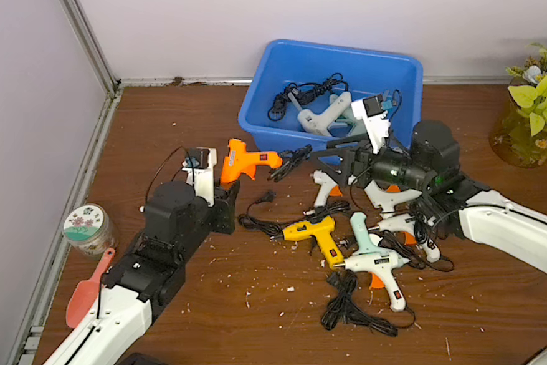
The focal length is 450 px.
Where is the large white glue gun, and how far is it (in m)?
(321, 123), 1.110 m
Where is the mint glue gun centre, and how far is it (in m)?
(365, 244), 0.913 m
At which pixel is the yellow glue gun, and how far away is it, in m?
(322, 228), 0.941 m
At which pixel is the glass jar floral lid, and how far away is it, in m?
(88, 227), 0.881 m
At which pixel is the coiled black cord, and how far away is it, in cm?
(344, 281), 87.0 cm
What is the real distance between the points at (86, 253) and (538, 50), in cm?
102.9
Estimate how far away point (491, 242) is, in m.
0.599
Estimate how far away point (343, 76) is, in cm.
119.6
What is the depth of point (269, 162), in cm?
77.5
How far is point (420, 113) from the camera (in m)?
1.011
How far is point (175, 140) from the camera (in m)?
1.133
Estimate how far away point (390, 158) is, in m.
0.724
